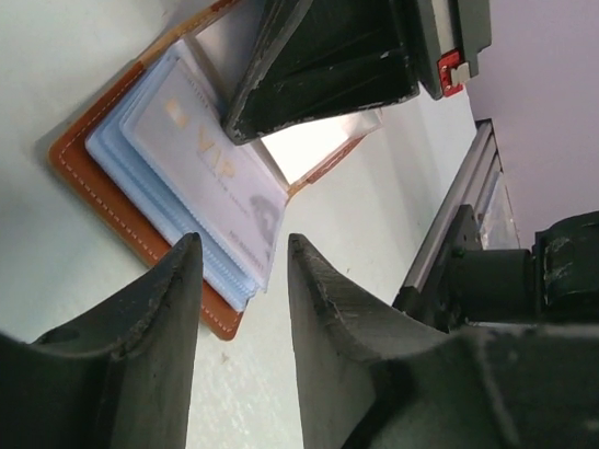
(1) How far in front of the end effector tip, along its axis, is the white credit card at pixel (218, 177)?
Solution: Looks like 2 inches.
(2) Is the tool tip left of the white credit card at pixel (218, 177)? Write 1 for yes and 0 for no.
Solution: 0
